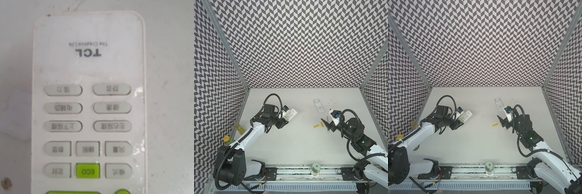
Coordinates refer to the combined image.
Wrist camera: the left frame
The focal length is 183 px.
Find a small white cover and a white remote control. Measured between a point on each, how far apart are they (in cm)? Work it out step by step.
Small white cover: pixel (16, 115), depth ≈ 19.9 cm
White remote control: pixel (88, 106), depth ≈ 8.7 cm
Difference in the image plane ≈ 7.4 cm
Depth difference = 19.9 − 8.7 = 11.2 cm
Straight-line distance = √(difference in the image plane² + depth difference²) = √(7.4² + 11.2²) = 13.4 cm
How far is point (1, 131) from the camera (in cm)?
19.7
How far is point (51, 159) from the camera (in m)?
0.085
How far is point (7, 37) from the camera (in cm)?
22.1
